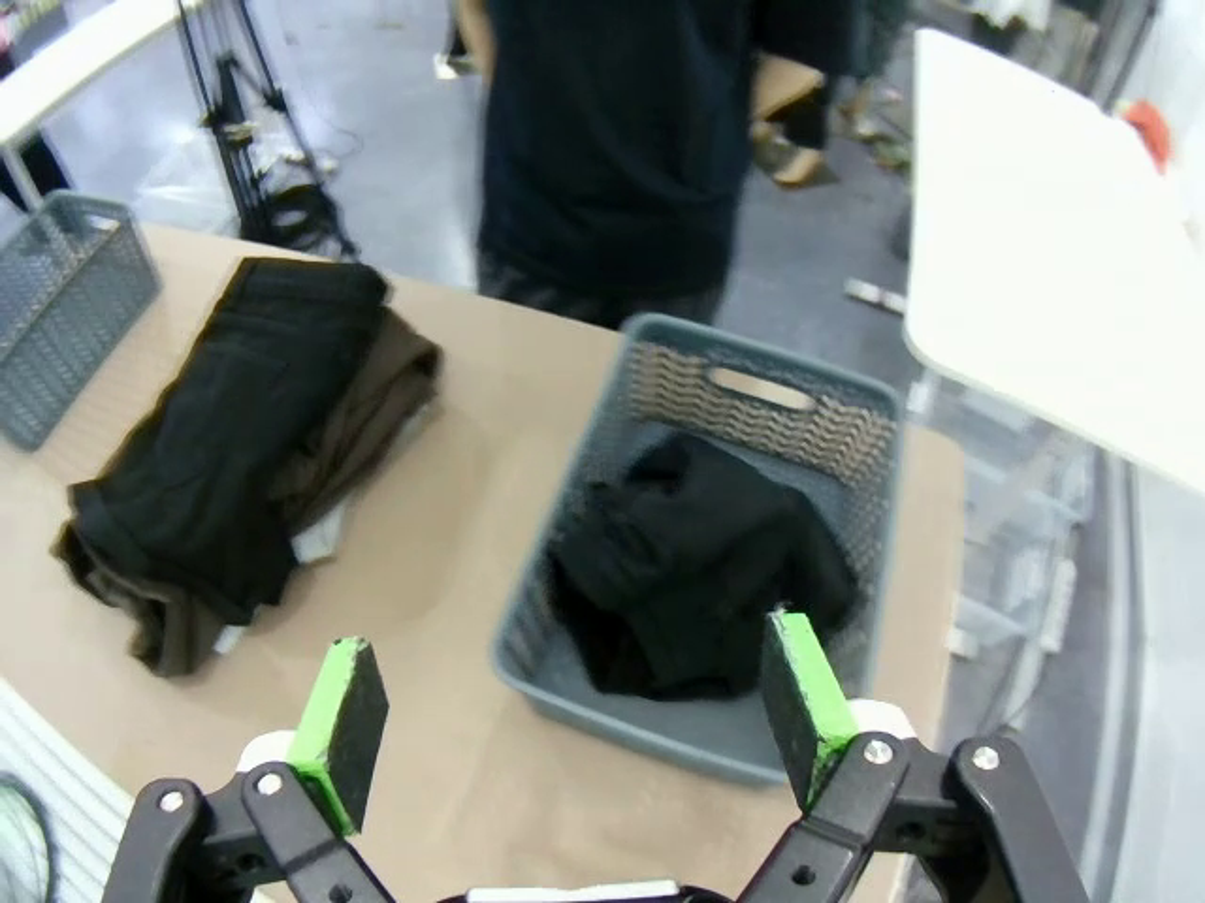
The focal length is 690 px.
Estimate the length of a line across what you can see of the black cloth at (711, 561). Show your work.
Actual span ≈ 19.4 cm
Edges: (576, 645), (809, 502)
Span in pixels = √((809 - 576)² + (645 - 502)²) = 273 px
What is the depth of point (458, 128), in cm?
239.7
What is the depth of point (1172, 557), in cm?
131.7
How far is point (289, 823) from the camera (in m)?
0.08
